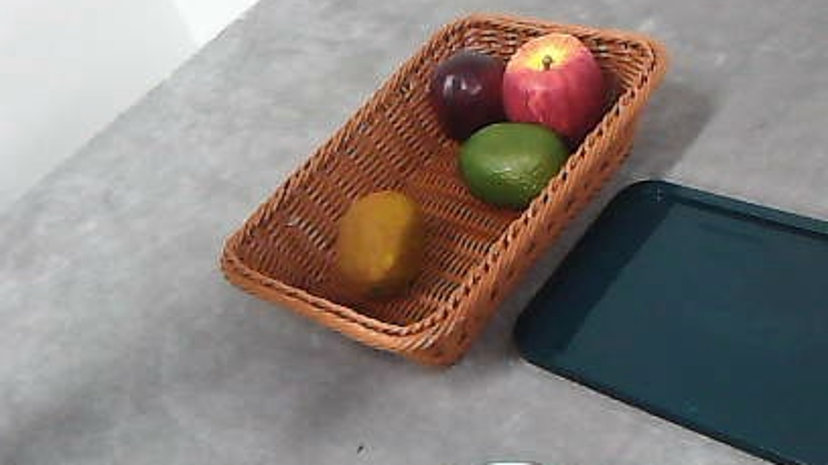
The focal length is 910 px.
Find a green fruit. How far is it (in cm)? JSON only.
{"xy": [512, 163], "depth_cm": 58.4}
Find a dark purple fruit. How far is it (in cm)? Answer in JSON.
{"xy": [469, 88], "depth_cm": 62.9}
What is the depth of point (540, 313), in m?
0.57
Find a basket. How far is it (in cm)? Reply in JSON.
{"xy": [311, 183], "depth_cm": 62.6}
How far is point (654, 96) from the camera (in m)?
0.68
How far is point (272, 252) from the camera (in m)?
0.61
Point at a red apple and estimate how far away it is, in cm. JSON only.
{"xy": [557, 80], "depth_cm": 59.6}
